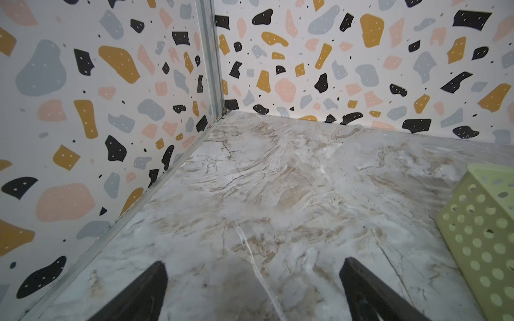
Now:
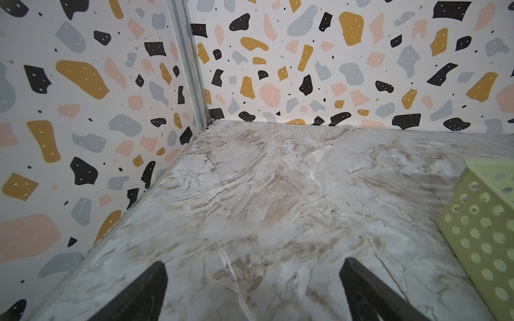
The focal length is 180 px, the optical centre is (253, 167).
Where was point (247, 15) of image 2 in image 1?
[270, 11]
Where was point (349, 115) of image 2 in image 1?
[361, 115]
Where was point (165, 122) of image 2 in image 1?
[184, 109]
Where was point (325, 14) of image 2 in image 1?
[347, 14]
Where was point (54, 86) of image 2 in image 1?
[96, 69]
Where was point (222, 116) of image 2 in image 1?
[236, 107]
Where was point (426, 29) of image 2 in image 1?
[444, 37]
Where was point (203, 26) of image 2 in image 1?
[226, 18]
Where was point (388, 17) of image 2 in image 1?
[408, 22]
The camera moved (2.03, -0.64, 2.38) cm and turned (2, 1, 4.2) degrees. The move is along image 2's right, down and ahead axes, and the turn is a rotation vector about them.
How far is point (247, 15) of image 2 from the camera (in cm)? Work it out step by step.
Same point in image 1: (270, 11)
Lens distortion: small, but non-square pixels can throw off triangulation
Estimated depth: about 39.0 cm
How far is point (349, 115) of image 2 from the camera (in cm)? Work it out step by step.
Same point in image 1: (361, 115)
Lens distortion: small
Without the rotation = (361, 115) rotated by (-2, -1, -4.2) degrees = (352, 115)
Disparity in x = 352 - 349 = 3 px, too small to triangulate
Estimated depth: about 45.7 cm
